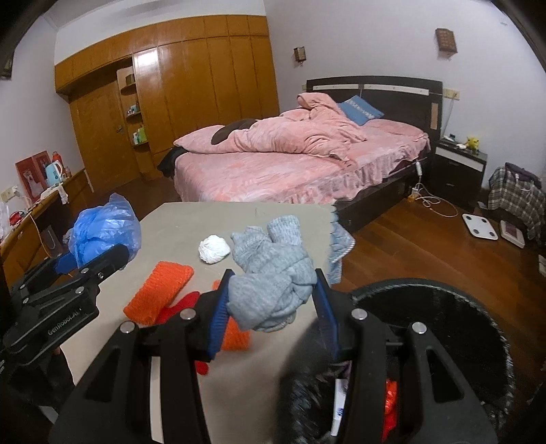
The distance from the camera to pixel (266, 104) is 324 cm.
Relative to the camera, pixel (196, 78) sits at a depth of 243 cm.
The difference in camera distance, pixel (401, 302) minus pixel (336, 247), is -29 cm.
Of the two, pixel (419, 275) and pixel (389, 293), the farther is pixel (419, 275).
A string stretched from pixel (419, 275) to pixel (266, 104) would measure 346 cm.
